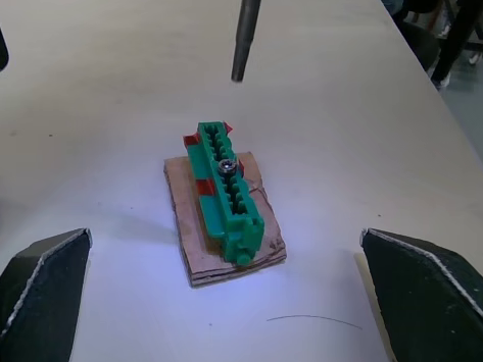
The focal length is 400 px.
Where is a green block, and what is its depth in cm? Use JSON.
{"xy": [233, 220], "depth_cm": 10.1}
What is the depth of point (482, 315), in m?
0.062
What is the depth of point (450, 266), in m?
0.071
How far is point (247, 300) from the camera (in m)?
0.102
